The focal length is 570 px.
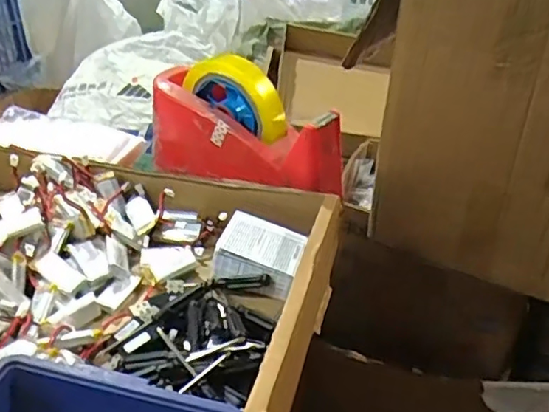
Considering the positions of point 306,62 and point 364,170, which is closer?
point 364,170

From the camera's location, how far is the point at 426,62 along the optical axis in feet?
2.022

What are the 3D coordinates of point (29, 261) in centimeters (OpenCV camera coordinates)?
(-18.8, 4.2, 44.5)

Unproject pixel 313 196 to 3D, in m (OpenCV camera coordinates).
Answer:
(0.032, -0.008, 0.478)

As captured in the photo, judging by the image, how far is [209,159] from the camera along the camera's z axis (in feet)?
1.743

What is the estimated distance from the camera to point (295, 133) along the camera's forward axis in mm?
521

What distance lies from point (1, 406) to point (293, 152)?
11.07 inches

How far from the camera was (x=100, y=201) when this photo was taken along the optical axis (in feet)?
1.651

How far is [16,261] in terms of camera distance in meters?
0.421

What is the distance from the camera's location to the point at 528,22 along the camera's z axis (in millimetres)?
524

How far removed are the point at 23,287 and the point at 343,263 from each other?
53.2 centimetres

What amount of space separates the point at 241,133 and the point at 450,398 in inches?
23.45

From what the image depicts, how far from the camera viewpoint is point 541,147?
0.579 m

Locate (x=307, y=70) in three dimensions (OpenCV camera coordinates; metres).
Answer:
(0.075, -0.310, 1.314)

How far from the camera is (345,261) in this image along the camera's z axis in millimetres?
863

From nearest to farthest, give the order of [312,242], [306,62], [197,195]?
[312,242], [197,195], [306,62]

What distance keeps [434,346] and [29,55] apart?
4.874 feet

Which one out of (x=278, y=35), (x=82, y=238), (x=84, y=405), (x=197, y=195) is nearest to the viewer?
(x=84, y=405)

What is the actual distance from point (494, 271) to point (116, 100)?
3.013 ft

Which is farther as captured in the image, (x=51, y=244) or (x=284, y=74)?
(x=284, y=74)

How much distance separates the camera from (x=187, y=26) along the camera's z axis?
63.32 inches

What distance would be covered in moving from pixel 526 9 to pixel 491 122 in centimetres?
11.5

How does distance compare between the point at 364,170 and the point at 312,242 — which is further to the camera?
the point at 364,170
